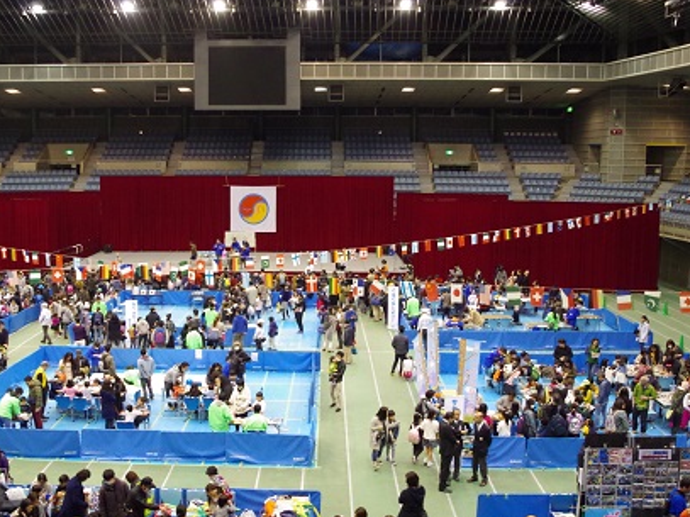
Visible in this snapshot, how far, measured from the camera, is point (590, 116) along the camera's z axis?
43927 mm

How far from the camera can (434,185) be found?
43396 mm

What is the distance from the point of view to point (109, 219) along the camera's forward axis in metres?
41.1

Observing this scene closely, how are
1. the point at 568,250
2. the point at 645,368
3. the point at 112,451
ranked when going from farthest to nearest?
the point at 568,250, the point at 645,368, the point at 112,451

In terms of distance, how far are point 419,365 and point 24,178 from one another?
31.6m

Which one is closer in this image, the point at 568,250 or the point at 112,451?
the point at 112,451

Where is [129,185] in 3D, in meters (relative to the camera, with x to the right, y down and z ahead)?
(-10.96, -3.71, 40.79)

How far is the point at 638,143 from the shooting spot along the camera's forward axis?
40.8 m

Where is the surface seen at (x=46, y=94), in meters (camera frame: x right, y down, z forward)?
(-15.87, -8.75, 42.37)

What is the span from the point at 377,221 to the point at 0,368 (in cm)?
2301

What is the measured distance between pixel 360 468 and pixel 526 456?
338 cm

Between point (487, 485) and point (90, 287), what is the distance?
1711cm

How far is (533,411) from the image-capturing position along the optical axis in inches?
681

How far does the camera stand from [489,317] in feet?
92.0

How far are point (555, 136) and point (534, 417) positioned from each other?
3371 centimetres

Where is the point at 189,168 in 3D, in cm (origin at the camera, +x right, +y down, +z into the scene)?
(-864, -498, 4459)

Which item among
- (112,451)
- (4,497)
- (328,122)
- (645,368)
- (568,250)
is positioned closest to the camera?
(4,497)

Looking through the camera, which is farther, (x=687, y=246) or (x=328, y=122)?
(x=328, y=122)

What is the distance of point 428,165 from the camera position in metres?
45.5

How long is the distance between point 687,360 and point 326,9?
2301 centimetres

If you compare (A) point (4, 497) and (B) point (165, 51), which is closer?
(A) point (4, 497)

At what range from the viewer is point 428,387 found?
18460 millimetres

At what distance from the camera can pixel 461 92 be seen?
4250 centimetres
